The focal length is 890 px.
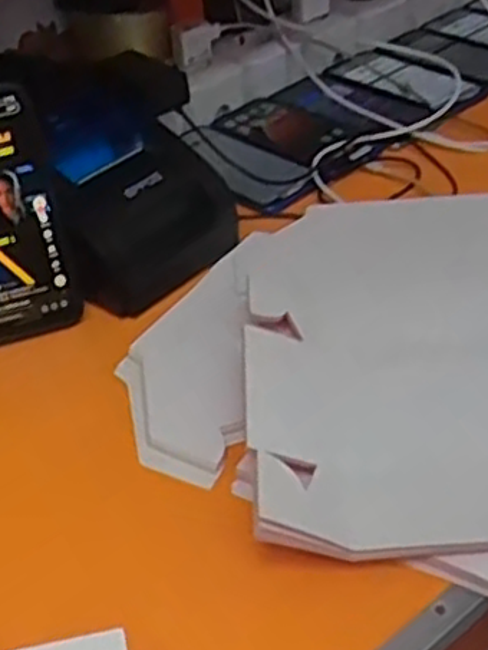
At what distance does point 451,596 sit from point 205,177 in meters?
0.36

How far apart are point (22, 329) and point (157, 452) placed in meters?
0.16

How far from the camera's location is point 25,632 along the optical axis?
499 mm

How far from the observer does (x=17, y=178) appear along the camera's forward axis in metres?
0.60

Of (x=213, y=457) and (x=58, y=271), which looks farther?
(x=58, y=271)

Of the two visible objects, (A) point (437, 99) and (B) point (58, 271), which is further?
(A) point (437, 99)

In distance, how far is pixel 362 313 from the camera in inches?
27.80

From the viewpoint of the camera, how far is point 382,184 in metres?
0.79

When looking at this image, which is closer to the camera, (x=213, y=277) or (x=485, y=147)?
(x=213, y=277)

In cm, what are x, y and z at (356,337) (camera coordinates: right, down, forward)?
(8.9, 1.0, 70.9)

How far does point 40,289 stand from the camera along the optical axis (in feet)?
2.07

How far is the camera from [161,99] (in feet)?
2.54

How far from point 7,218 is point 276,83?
15.72 inches

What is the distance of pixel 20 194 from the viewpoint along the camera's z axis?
0.61 metres

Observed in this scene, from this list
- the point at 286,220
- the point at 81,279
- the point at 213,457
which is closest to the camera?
the point at 213,457

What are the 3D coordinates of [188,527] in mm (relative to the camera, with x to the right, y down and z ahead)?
(-32, 117, 516)

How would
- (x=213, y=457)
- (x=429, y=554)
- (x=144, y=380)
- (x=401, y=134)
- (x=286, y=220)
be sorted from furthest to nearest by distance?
(x=401, y=134)
(x=286, y=220)
(x=144, y=380)
(x=213, y=457)
(x=429, y=554)

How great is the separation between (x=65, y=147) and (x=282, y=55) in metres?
0.31

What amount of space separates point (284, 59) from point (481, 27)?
0.24 m

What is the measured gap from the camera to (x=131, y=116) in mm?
707

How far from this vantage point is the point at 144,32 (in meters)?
0.89

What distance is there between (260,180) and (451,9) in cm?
39.8

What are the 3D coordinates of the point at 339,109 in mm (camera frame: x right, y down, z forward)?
(94, -212, 880)
